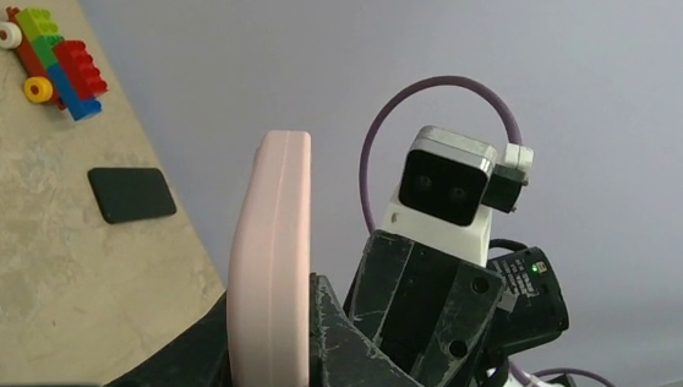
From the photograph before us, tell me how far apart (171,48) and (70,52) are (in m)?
0.206

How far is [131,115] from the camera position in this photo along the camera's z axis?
2.431ft

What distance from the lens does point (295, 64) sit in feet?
2.393

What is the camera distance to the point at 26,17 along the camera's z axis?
0.547 metres

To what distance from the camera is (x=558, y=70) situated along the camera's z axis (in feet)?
2.267

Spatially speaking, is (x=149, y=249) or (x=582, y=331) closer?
(x=149, y=249)

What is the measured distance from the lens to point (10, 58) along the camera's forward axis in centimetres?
55.4

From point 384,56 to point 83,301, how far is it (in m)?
0.476

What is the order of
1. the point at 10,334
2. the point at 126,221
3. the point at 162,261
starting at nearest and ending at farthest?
the point at 10,334
the point at 126,221
the point at 162,261

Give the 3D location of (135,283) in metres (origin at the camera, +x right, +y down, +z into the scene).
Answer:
(-0.243, 0.106, 0.603)

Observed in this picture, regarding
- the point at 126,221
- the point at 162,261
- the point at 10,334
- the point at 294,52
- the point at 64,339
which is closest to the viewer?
the point at 10,334

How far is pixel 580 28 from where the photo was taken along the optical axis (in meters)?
0.678

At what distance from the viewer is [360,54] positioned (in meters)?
0.717

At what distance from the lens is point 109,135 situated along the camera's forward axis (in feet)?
2.200

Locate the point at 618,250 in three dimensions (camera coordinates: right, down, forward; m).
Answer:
(0.373, 0.077, 0.727)

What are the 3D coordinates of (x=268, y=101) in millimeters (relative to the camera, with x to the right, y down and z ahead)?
(-104, -131, 744)

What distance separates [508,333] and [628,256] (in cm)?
49.3

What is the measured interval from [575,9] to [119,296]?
65.0 centimetres

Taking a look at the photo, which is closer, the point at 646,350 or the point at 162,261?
the point at 162,261

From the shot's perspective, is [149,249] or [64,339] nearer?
[64,339]

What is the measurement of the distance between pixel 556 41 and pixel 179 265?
574 mm

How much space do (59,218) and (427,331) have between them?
1.422ft

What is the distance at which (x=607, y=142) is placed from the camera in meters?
0.701
